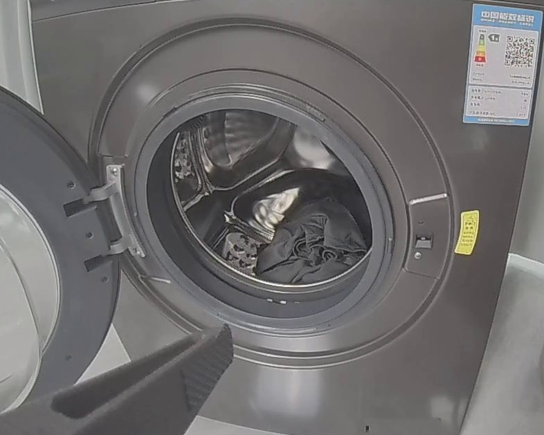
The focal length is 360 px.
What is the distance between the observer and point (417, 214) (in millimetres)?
369

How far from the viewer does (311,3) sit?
290 mm

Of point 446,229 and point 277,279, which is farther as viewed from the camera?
point 277,279

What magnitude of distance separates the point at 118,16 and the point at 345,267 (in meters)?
0.474

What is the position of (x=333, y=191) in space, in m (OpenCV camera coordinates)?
(0.117, -0.051, 0.704)

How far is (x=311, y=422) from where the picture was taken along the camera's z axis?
61.9 cm

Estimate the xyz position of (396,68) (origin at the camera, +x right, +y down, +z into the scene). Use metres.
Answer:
(0.109, -0.135, 0.295)

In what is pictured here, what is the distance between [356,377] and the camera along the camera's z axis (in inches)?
20.42

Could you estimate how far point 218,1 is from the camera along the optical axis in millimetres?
318

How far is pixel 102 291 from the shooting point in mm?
502

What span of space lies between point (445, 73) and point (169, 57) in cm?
28.8

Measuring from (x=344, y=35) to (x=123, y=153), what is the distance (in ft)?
1.040

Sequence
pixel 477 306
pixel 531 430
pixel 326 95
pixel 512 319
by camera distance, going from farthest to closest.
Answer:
1. pixel 512 319
2. pixel 531 430
3. pixel 477 306
4. pixel 326 95

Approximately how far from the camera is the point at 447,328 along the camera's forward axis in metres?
0.427

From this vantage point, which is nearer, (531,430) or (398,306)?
(398,306)

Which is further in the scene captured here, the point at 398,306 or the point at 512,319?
the point at 512,319

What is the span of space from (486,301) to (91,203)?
0.505 metres

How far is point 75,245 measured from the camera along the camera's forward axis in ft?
1.518

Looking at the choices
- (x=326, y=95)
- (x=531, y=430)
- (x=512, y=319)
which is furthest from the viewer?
(x=512, y=319)

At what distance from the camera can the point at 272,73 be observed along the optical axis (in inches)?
13.73

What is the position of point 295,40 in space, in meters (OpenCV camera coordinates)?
(0.015, -0.167, 0.319)

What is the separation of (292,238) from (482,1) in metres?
0.512

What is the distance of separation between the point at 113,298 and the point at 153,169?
20.0 cm
